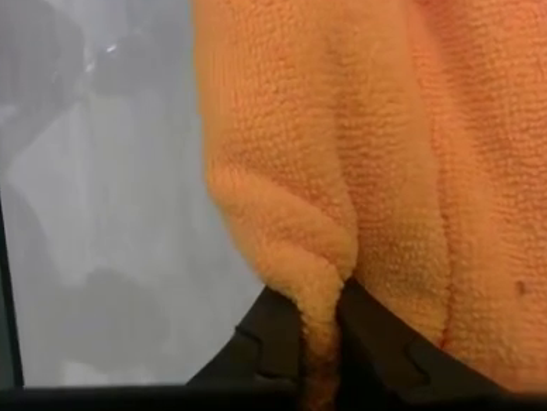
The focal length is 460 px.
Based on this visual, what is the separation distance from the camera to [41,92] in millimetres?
197

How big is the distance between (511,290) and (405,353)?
0.046 m

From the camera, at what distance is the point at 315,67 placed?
0.101 metres

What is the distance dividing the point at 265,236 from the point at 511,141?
0.193 feet

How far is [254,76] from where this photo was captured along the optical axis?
0.332 ft

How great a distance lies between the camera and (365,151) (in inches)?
4.03

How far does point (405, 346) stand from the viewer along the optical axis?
2.74 inches

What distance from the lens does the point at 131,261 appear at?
6.40 inches

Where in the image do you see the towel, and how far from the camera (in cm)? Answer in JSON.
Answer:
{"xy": [316, 302], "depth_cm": 8.8}

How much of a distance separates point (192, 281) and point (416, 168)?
0.082 meters

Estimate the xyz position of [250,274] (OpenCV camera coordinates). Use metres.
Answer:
(-0.007, 0.021, 0.139)

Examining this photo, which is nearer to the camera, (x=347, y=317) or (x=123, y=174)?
(x=347, y=317)

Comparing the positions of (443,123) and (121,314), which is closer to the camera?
(443,123)

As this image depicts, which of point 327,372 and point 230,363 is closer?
point 230,363

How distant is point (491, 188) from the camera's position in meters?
0.103

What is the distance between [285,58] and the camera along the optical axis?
0.100m

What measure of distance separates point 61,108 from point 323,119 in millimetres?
134

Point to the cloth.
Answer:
[309, 338]

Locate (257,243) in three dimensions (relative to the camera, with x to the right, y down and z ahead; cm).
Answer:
(-0.3, 0.8, 9.6)
